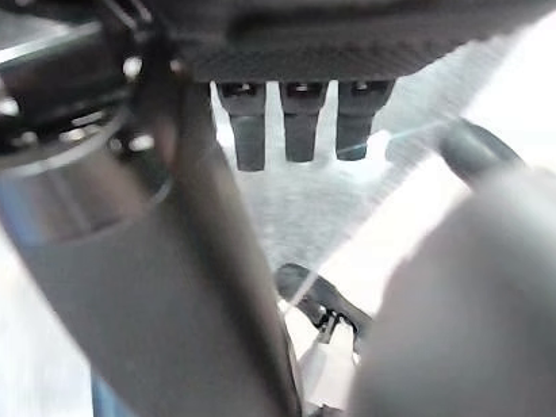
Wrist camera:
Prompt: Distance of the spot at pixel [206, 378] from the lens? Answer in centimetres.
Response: 8.6 cm.

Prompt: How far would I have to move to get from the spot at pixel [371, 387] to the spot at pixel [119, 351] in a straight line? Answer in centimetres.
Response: approx 7.4 cm

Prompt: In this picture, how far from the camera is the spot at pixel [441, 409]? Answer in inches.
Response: Its depth is about 5.0 in.

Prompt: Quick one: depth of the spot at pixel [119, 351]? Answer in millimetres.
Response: 77 mm.

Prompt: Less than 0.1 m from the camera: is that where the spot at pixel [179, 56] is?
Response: Yes.

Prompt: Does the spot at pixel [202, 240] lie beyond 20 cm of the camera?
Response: No.

